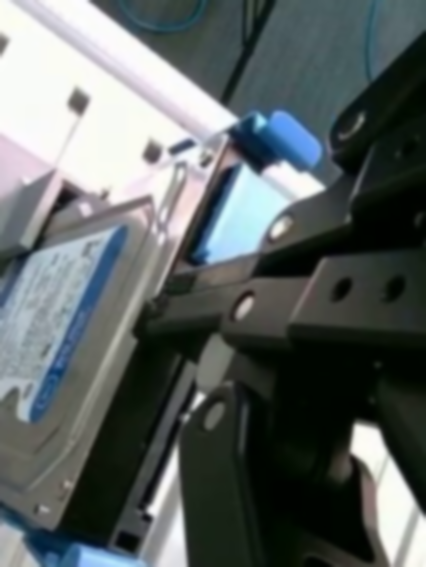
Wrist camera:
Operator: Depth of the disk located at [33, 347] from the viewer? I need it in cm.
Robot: Approximately 21.6 cm.
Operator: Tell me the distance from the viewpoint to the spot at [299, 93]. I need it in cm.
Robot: The camera is 146.2 cm from the spot at [299, 93].
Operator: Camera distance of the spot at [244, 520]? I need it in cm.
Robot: Around 9.1 cm.
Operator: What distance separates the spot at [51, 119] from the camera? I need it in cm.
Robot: It's about 31.9 cm away.
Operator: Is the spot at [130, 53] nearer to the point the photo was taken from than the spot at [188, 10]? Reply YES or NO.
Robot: YES.
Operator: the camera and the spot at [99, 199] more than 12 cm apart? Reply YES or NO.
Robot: YES.
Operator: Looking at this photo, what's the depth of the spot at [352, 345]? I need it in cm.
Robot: I'd estimate 8.8 cm.
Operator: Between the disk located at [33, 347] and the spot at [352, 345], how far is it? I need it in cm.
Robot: About 14.7 cm.
